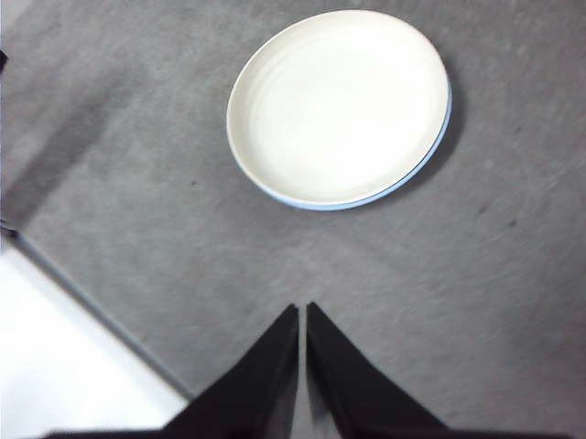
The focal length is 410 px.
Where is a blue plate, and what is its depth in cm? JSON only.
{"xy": [416, 169], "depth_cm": 34.1}
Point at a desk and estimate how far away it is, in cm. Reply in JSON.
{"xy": [477, 303], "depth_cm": 31.1}
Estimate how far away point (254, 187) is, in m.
0.410
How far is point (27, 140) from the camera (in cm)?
53.2
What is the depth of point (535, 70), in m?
0.368
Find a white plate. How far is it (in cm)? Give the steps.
Location: (340, 104)
Opposite edges: (239, 165), (438, 54)
Size in the image = √((438 - 239)² + (165 - 54)²) = 228 px
Physical size ≈ 20.4 cm
Depth = focal length · physical size / size in the image = 410 · 20.4 / 228 = 36.7 cm
